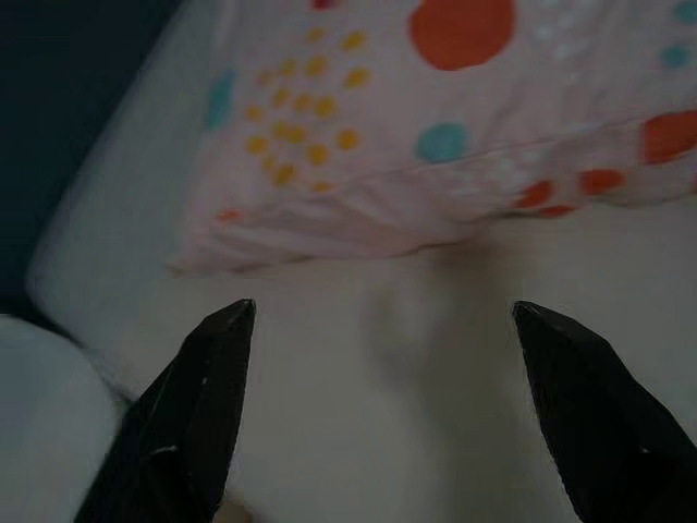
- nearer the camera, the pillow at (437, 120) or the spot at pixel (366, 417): the pillow at (437, 120)
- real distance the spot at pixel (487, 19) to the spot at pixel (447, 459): 27.3 cm
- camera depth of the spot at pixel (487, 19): 25.7 cm
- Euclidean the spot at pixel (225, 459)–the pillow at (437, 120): 22.7 cm
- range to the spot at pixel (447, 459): 28.7 cm
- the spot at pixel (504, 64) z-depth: 24.8 cm
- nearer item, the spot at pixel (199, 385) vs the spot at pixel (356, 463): the spot at pixel (199, 385)
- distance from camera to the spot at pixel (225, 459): 8.2 cm
